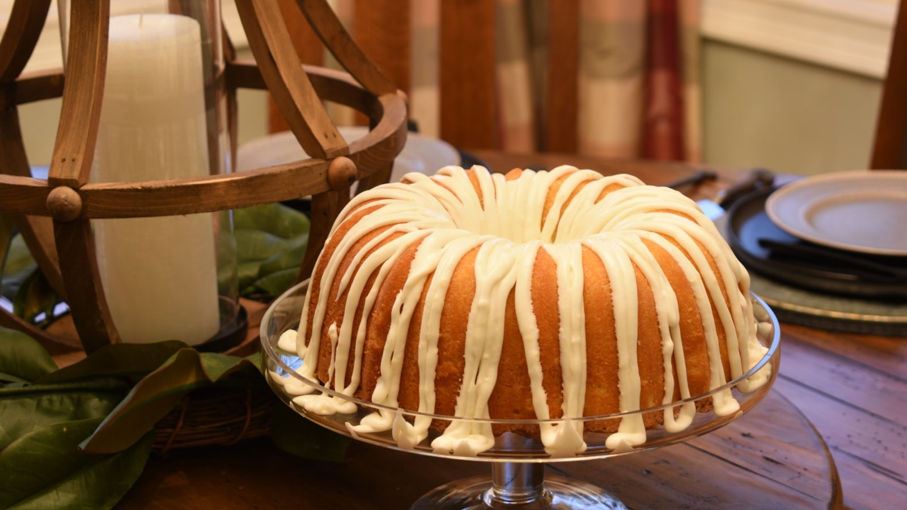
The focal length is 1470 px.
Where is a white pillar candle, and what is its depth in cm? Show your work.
Location: (156, 150)
Edge pixels: (148, 16), (161, 338)
Span in the image = √((161 - 148)² + (338 - 16)²) = 322 px
True span ≈ 21.2 cm
Depth = focal length · true span / span in the image = 1470 · 21.2 / 322 = 96.8 cm
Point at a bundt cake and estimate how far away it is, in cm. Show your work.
Location: (524, 307)
Edge pixels: (306, 304), (749, 307)
Span in the image = √((749 - 306)² + (307 - 304)²) = 443 px
True span ≈ 24.1 cm
Depth = focal length · true span / span in the image = 1470 · 24.1 / 443 = 80.0 cm
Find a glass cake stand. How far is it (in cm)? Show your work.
Location: (508, 434)
Edge pixels: (272, 387), (744, 413)
Span in the image = √((744 - 272)² + (413 - 387)²) = 473 px
True span ≈ 27.1 cm
Depth = focal length · true span / span in the image = 1470 · 27.1 / 473 = 84.2 cm
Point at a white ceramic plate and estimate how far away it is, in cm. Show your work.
Location: (403, 164)
Edge pixels: (238, 150), (459, 155)
Span in the image = √((459 - 238)² + (155 - 150)²) = 221 px
True span ≈ 19.7 cm
Depth = focal length · true span / span in the image = 1470 · 19.7 / 221 = 131.0 cm
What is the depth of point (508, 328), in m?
0.786
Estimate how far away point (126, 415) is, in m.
0.866
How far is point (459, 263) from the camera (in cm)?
79.6
